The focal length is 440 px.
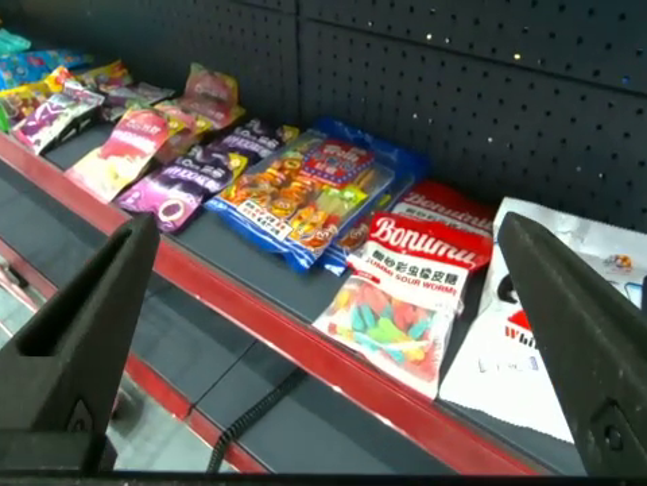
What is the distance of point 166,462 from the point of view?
2.700 ft

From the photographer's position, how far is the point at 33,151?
2.122 feet

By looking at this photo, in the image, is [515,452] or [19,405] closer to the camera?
[19,405]

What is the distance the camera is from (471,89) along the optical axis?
509 mm

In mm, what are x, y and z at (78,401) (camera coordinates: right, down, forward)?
(-44, 29, 78)

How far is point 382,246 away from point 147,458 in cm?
66.7

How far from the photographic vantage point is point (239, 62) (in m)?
0.691

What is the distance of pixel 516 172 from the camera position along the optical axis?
21.22 inches

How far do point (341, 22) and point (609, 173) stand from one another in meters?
0.344

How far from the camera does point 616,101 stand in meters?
0.442

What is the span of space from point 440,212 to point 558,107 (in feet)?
0.516

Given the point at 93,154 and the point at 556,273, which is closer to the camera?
the point at 556,273

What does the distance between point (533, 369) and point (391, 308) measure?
0.407 ft

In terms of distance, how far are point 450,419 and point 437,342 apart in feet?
0.206

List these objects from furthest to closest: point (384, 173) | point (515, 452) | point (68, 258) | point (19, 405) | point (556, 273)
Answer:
1. point (68, 258)
2. point (384, 173)
3. point (515, 452)
4. point (556, 273)
5. point (19, 405)

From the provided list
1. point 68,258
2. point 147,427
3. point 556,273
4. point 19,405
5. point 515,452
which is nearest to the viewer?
point 19,405

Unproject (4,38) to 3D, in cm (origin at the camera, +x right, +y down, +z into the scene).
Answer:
(-70.0, -44.9, 94.1)

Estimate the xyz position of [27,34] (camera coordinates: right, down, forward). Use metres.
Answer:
(-0.683, -0.482, 0.993)

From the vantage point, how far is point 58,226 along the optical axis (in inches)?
43.28

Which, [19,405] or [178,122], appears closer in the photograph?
[19,405]

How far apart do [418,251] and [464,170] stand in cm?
18.8

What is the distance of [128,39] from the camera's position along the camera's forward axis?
32.25 inches

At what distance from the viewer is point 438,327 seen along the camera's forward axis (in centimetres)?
40.4
